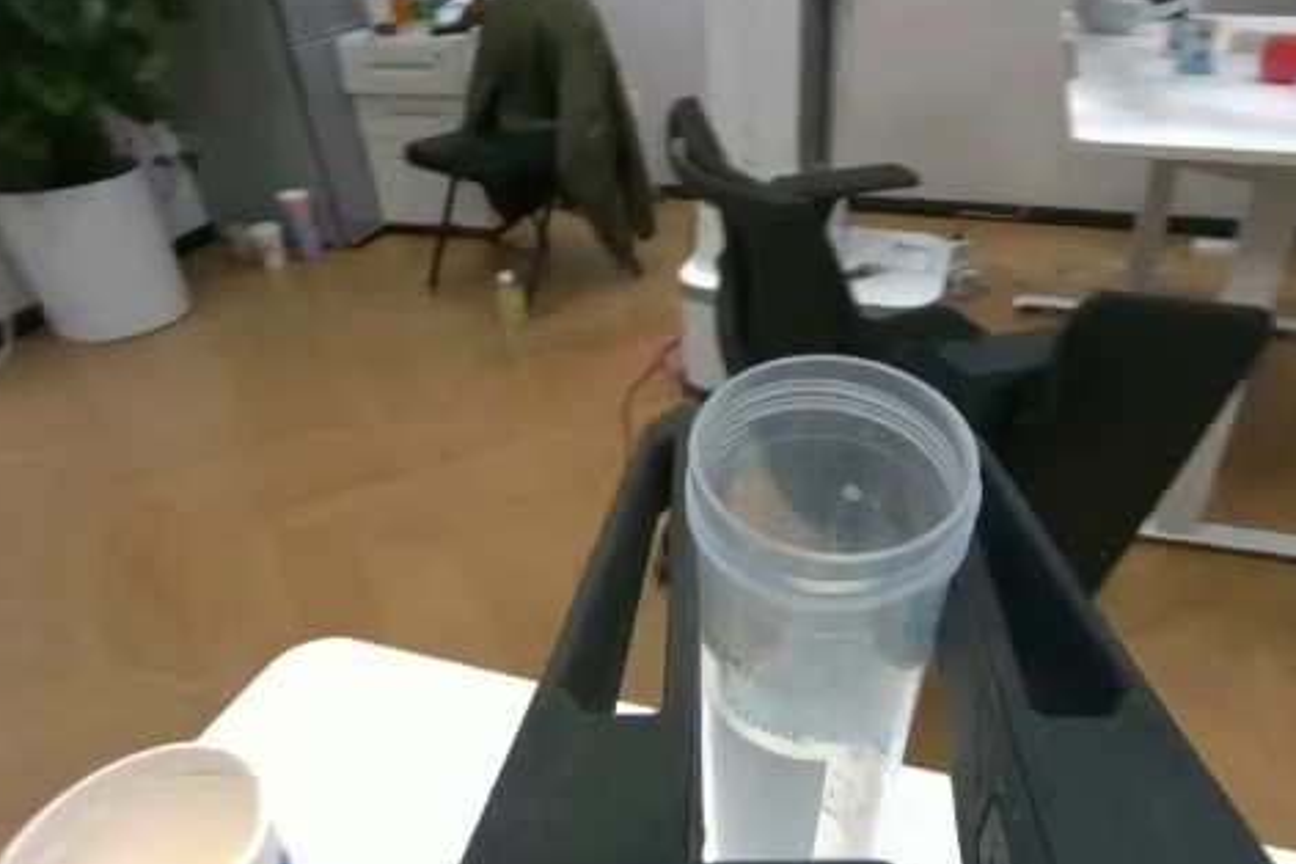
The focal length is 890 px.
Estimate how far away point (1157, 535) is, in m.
1.58
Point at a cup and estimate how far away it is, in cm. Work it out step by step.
Pixel: (147, 862)
Endpoints: (7, 848), (279, 840)
Size in the image = √((279 − 7)² + (848 − 840)²) = 272 px
Actual size ≈ 8.0 cm
Depth = focal length × actual size / size in the image = 890 × 8.0 / 272 = 26.2 cm
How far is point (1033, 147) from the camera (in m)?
2.89
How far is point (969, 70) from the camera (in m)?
2.80
